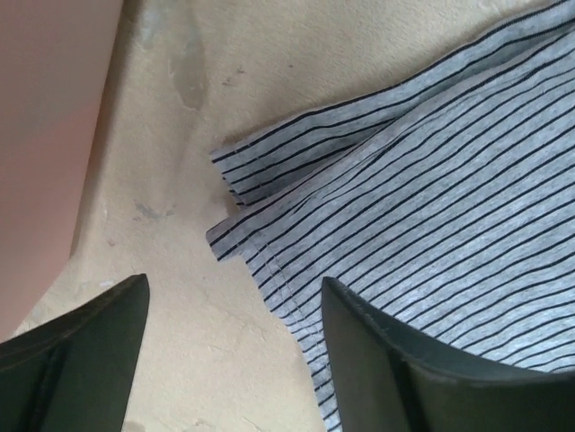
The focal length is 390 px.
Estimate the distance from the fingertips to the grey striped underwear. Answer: approximately 8.5 centimetres
